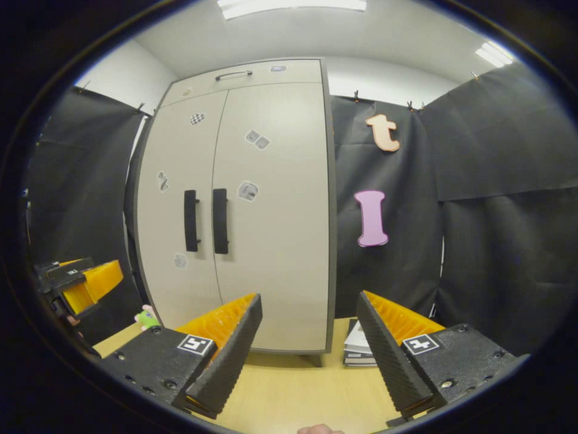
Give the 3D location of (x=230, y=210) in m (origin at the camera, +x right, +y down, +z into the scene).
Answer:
(-0.127, -0.017, 0.403)

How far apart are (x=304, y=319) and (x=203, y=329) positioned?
0.39 m

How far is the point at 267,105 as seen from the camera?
396 millimetres

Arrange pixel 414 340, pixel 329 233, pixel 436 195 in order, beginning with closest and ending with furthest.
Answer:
pixel 414 340 → pixel 329 233 → pixel 436 195

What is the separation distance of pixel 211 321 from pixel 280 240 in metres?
0.30

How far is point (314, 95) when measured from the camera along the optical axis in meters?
0.39

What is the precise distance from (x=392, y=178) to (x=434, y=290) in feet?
2.55

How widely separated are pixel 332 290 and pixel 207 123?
21.80 inches

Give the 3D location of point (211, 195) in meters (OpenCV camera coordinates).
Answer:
(-0.174, -0.055, 0.407)

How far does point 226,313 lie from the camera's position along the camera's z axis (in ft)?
0.36

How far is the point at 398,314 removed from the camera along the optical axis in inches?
3.68

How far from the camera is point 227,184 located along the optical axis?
0.40 m

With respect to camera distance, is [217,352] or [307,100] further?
[307,100]

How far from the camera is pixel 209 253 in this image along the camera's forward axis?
411mm

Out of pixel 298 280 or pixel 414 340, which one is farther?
pixel 298 280

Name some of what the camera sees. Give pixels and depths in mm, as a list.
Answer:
- beige double-door shoe cabinet (275, 181): 394 mm

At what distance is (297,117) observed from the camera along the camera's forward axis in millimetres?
389

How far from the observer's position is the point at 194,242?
0.39 m
